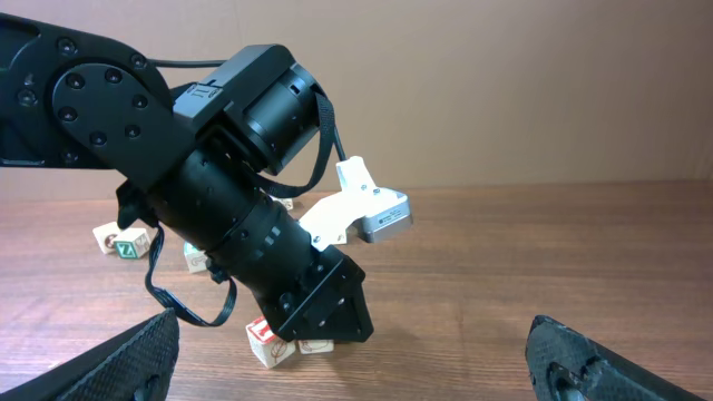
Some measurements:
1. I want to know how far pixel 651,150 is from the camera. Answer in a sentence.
The depth is 57.9 centimeters.
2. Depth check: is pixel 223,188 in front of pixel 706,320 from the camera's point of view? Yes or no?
yes
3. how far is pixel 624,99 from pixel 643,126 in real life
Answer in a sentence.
The distance is about 5.8 centimeters.
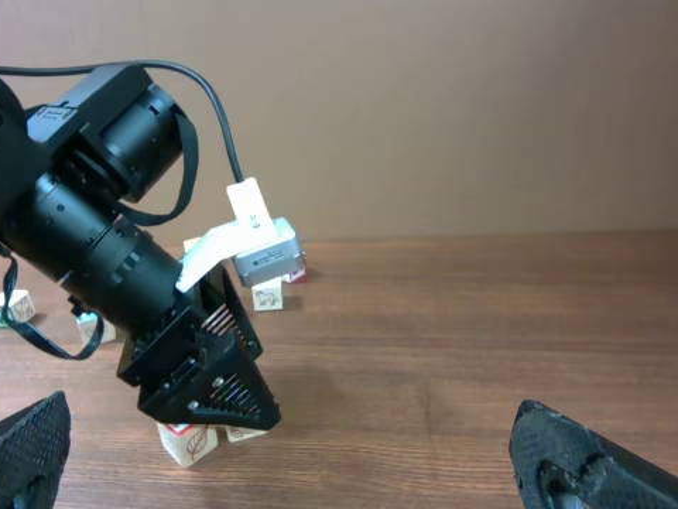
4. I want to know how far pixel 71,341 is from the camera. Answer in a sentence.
The depth is 43.9 centimeters.
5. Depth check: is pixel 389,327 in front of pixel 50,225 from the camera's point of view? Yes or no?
no
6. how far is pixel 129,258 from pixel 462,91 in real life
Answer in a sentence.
The distance is about 46.3 centimeters.
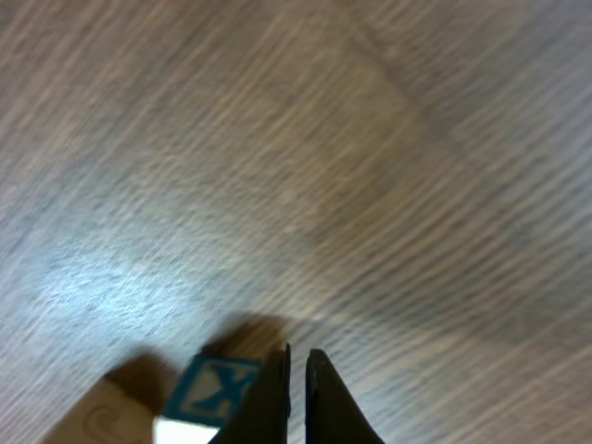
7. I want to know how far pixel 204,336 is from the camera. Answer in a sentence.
The depth is 12.4 centimeters.
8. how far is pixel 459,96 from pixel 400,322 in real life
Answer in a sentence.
The distance is about 6.3 centimeters.
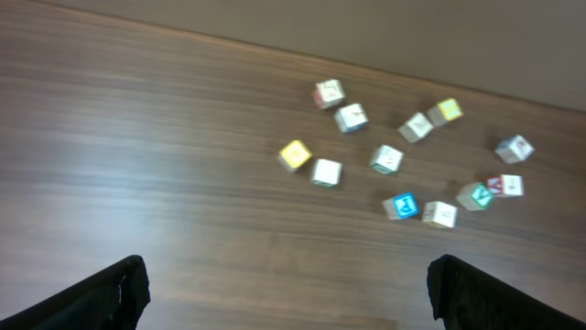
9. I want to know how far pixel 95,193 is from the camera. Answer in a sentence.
The depth is 39.9 centimeters.
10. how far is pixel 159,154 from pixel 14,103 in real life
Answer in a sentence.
The distance is about 21.7 centimeters.
